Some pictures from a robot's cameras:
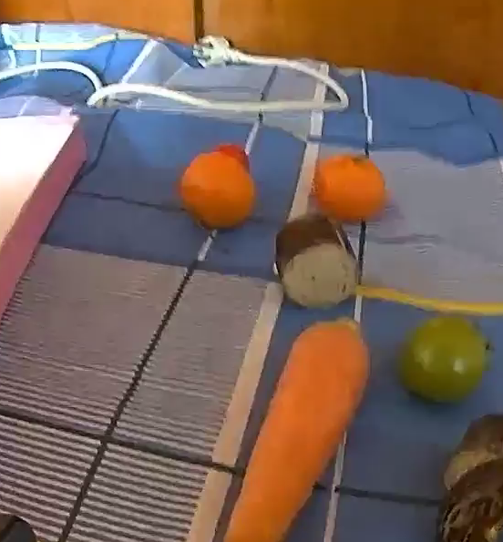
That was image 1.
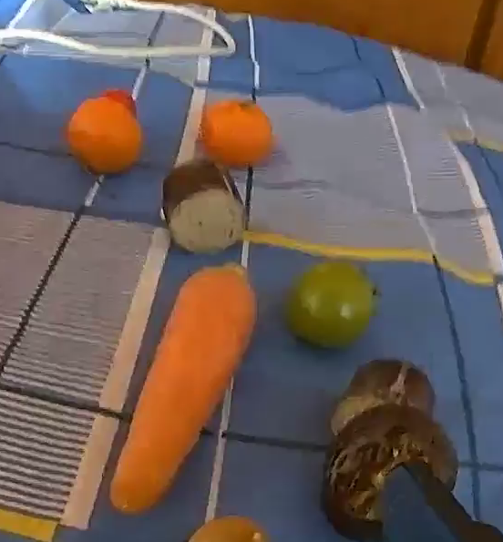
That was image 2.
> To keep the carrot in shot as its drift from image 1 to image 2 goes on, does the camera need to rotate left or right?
left
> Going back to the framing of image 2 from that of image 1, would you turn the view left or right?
right
